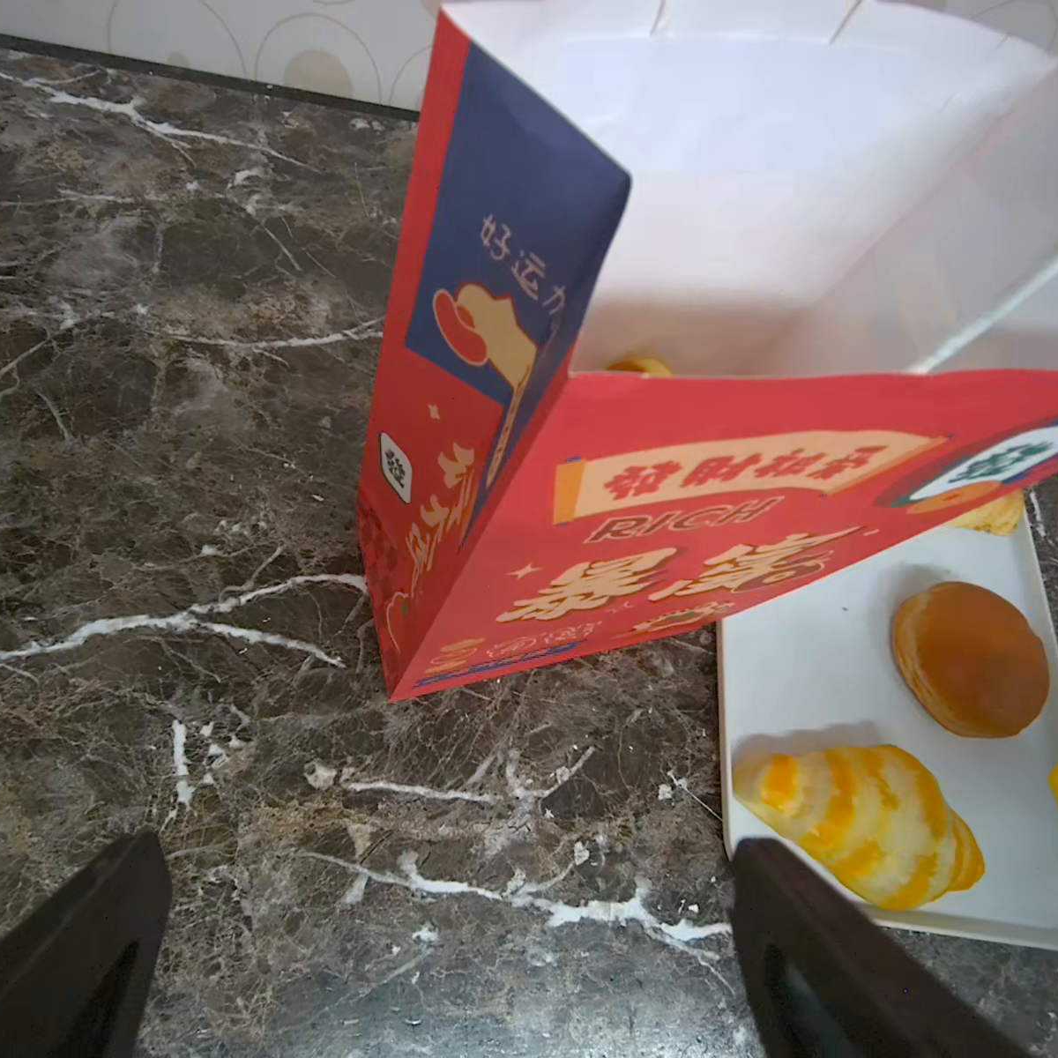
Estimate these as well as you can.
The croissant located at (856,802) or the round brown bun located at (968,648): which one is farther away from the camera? the round brown bun
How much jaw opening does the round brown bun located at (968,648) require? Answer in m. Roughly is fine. 0.08 meters
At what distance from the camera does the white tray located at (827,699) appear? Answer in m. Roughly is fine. 0.39 meters
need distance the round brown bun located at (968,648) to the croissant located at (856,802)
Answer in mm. 137 millimeters
